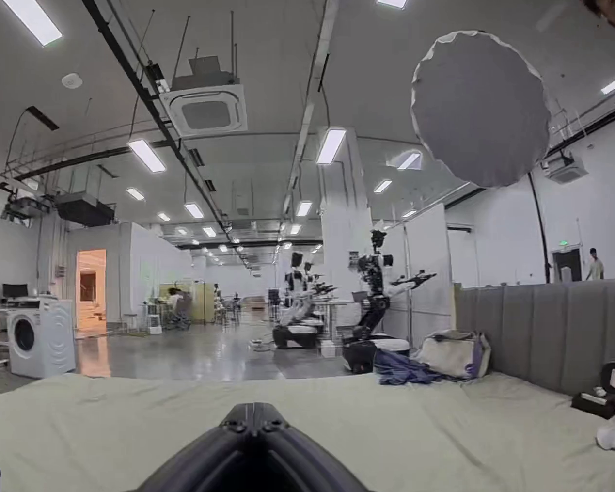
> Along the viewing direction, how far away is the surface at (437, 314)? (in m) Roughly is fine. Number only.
3.0
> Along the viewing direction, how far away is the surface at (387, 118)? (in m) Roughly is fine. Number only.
6.5
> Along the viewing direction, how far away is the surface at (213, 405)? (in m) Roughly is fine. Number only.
0.7
